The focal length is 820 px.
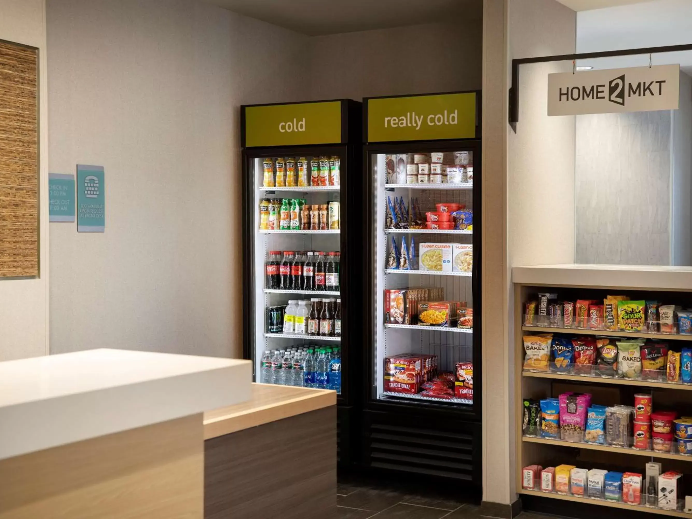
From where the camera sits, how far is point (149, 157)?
489 cm

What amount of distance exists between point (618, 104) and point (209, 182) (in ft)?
8.42

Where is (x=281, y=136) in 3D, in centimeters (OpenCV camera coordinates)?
(-42, -80, 537)

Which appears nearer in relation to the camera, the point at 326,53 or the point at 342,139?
the point at 342,139

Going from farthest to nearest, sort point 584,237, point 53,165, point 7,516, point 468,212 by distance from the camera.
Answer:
point 584,237, point 468,212, point 53,165, point 7,516

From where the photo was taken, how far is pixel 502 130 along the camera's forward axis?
182 inches

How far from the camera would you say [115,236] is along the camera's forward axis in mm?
4656

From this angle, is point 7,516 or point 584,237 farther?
point 584,237

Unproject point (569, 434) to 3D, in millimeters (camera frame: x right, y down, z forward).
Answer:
(1246, 972, 4594)

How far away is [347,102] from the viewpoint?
17.1 feet

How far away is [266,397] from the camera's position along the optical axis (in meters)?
3.06

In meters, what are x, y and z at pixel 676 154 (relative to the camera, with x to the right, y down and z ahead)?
(3.16, -1.00, 7.89)

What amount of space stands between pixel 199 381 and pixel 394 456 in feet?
11.1

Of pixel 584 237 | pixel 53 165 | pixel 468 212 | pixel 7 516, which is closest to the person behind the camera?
pixel 7 516

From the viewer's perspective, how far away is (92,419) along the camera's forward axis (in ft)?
5.32

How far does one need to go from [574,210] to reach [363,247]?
5.05ft

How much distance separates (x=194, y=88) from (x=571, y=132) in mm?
2492

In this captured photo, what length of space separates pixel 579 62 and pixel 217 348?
3.55 meters

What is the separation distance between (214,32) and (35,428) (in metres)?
4.29

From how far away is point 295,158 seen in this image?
5.53 meters

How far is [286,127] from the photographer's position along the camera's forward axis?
535 cm

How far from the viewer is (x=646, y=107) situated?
417 cm
